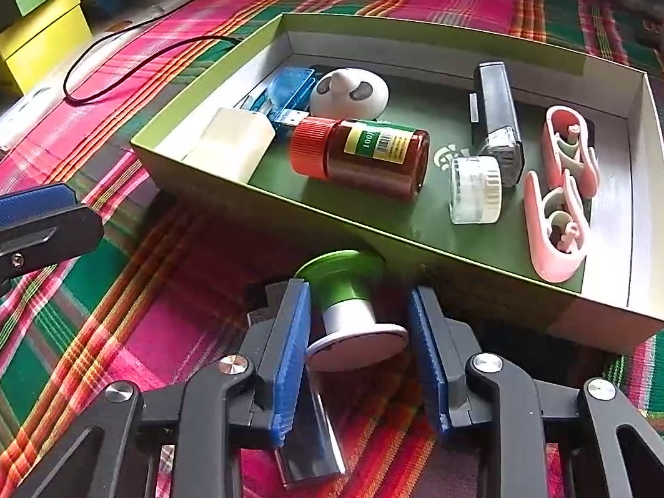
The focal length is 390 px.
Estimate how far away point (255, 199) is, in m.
0.146
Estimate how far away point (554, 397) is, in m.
0.068
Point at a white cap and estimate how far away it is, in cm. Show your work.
Pixel: (476, 188)
Edge pixels: (475, 156), (475, 223)
Apparent span = 223 - 156 = 67 px
Actual span ~ 2.6 cm
Distance from the camera = focal length * actual span / apparent span = 390 * 2.6 / 67 = 15.1 cm
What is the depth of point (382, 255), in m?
0.130
